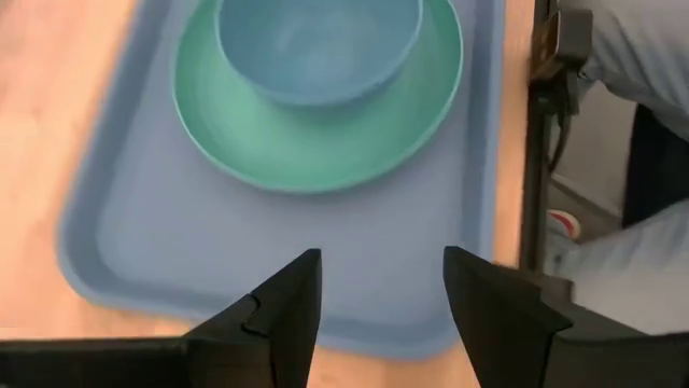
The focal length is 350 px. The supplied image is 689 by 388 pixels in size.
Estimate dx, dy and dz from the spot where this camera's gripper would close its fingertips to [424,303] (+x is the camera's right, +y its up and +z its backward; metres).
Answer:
(0.050, -0.063, -0.159)

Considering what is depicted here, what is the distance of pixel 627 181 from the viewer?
2.071 ft

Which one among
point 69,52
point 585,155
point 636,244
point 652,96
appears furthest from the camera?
point 585,155

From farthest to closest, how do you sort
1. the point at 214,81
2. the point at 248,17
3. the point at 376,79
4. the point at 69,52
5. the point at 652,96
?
the point at 652,96 > the point at 69,52 > the point at 214,81 > the point at 248,17 > the point at 376,79

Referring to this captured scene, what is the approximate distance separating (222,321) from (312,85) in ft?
0.934

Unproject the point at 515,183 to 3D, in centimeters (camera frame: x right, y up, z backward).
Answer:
(13.8, 1.1, -28.6)

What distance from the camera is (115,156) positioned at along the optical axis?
32.4cm

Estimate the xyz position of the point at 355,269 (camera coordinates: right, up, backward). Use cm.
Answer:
(0.7, -5.8, -28.1)

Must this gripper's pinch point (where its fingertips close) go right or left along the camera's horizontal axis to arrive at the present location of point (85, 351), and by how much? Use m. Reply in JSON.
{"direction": "left", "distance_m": 0.037}

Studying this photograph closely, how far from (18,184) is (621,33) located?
31.94 inches

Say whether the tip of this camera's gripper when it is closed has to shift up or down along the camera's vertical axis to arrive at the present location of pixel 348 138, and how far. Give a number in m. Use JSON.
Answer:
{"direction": "up", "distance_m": 0.070}

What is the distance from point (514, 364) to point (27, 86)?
49.7 centimetres

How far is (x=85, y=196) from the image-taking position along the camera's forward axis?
30.4 centimetres

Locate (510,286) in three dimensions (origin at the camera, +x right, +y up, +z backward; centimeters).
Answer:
(3.6, -2.0, -7.7)

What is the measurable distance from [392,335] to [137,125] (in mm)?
303

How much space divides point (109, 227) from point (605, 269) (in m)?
0.603

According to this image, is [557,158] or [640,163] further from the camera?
[640,163]

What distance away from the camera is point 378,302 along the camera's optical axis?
273 mm

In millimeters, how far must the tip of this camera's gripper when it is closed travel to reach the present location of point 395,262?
175

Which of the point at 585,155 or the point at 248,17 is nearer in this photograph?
the point at 248,17

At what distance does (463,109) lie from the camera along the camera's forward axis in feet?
1.000

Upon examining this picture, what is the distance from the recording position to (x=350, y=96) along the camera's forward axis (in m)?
0.232

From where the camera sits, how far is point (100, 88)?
1.161 feet

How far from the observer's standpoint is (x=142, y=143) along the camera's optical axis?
0.329 meters

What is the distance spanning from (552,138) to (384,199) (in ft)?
0.501

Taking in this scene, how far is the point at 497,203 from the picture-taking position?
0.930 feet

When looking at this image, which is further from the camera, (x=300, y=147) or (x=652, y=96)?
(x=652, y=96)
